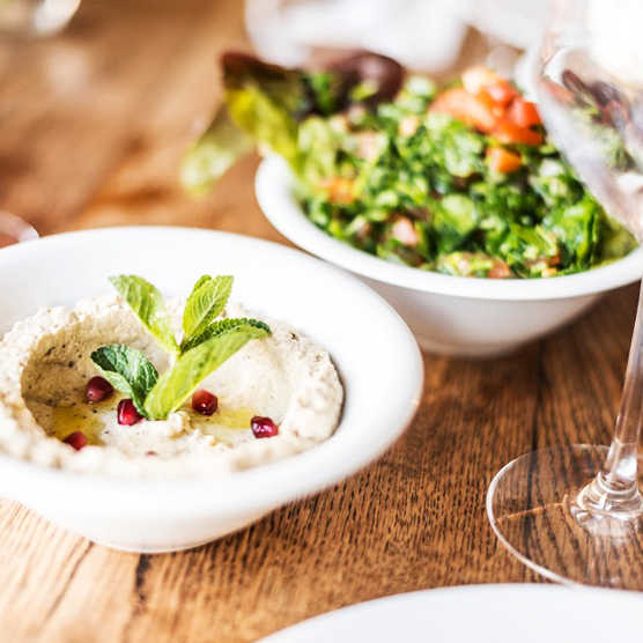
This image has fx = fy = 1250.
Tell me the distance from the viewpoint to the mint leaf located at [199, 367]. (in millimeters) 392mm
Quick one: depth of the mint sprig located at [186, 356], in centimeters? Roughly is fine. 40cm
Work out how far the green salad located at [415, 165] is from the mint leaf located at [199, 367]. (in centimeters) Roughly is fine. 19cm
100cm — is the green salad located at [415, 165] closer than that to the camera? Yep
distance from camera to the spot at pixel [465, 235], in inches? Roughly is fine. 20in
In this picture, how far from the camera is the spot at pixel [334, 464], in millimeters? 366mm
